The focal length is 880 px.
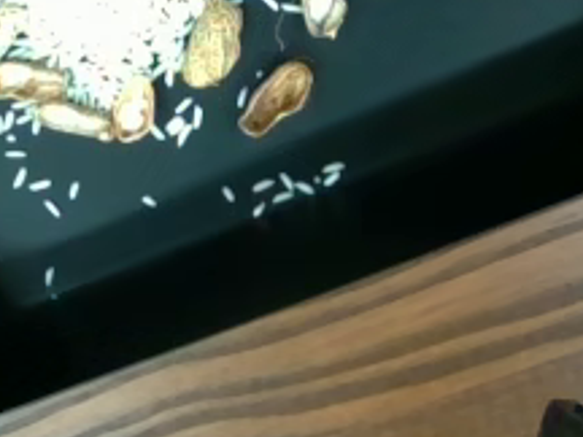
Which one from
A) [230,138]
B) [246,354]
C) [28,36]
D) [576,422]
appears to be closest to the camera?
[576,422]

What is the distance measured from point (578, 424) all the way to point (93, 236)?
0.195 metres

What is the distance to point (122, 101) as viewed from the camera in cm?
24.6

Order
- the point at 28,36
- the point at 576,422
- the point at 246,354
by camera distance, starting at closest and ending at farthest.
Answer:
the point at 576,422 → the point at 28,36 → the point at 246,354

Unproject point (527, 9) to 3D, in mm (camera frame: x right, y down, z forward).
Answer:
(64, -58, 247)

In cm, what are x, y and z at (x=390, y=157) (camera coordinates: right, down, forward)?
(2.8, -1.8, 26.3)

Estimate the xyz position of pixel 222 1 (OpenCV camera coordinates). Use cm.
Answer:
(-1.9, -6.0, 23.6)

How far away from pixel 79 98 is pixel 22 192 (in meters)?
0.036

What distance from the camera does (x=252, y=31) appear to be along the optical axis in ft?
0.791

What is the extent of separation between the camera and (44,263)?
26.9cm

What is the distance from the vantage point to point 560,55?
254 millimetres

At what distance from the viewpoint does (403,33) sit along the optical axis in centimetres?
24.6

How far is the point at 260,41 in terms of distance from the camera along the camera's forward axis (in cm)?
24.3

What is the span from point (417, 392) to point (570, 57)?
0.118 m

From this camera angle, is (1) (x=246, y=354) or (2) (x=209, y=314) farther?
(1) (x=246, y=354)

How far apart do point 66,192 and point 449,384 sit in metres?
0.139

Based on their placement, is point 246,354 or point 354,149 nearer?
point 354,149

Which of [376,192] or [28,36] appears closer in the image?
[28,36]

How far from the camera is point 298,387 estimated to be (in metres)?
0.298

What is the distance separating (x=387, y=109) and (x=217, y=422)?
0.121 meters

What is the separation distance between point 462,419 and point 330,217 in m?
0.091

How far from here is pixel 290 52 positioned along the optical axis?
245 millimetres

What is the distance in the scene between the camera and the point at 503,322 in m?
0.293
